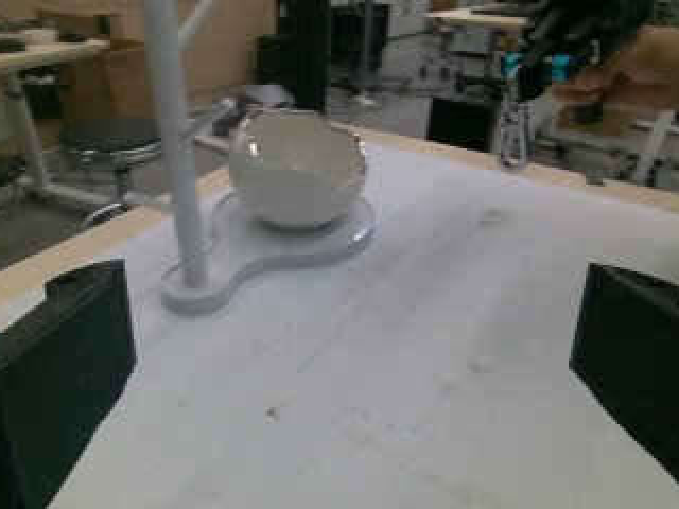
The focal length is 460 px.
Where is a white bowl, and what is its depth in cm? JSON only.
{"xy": [306, 185], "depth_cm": 39.7}
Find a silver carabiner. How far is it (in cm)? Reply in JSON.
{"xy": [516, 111], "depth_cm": 30.1}
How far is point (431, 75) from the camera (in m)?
4.003
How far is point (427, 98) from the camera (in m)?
3.372
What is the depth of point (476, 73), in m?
3.944
